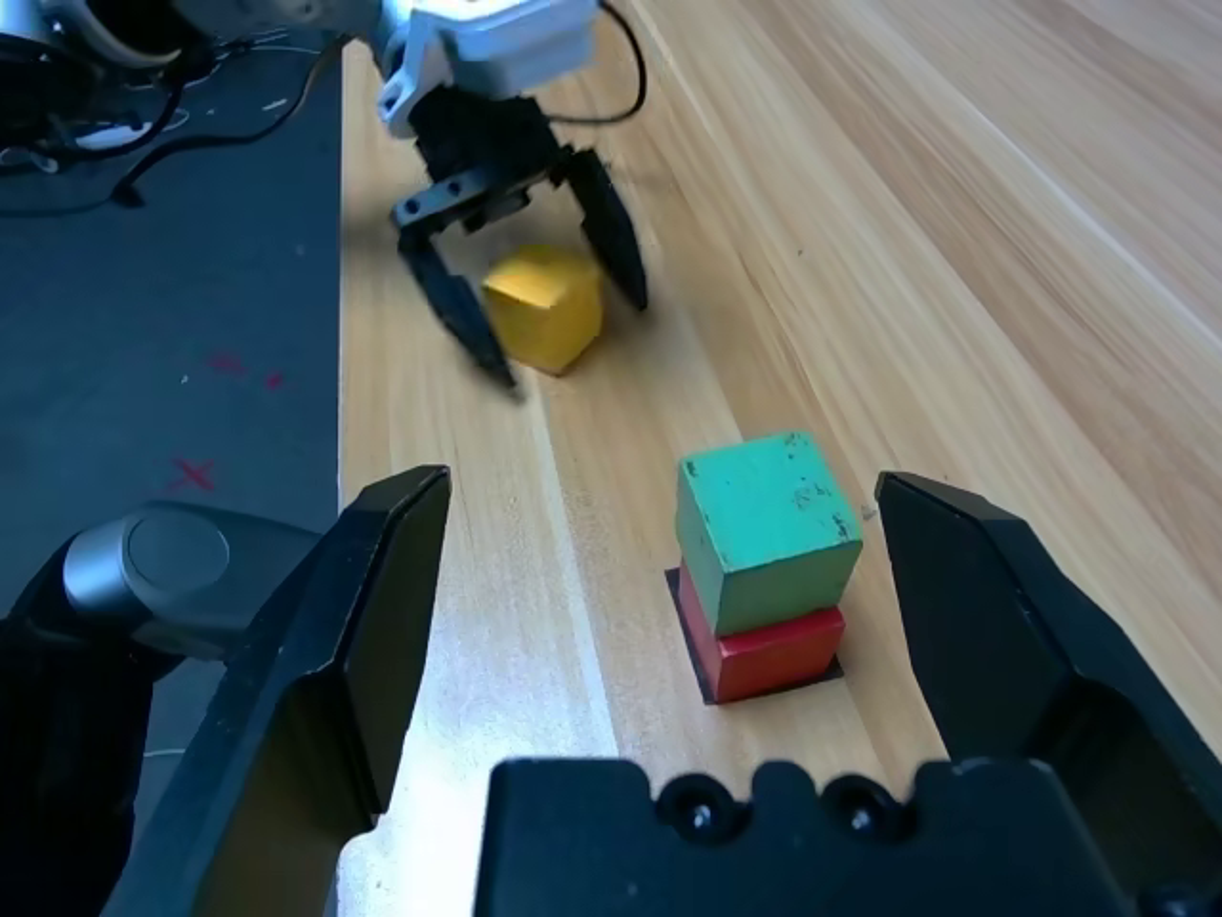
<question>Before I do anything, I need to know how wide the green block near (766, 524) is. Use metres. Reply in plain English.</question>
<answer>A gripper closing on the green block near (766, 524) needs an opening of about 0.051 metres.</answer>
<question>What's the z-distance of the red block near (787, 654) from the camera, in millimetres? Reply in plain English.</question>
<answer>From the lens, the red block near (787, 654) is about 228 millimetres away.</answer>
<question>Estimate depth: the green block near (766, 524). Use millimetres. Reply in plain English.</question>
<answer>From the lens, the green block near (766, 524) is about 199 millimetres away.</answer>
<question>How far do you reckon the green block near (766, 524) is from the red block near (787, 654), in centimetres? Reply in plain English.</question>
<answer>Taking depth into account, the green block near (766, 524) and the red block near (787, 654) are 5.3 centimetres apart.</answer>
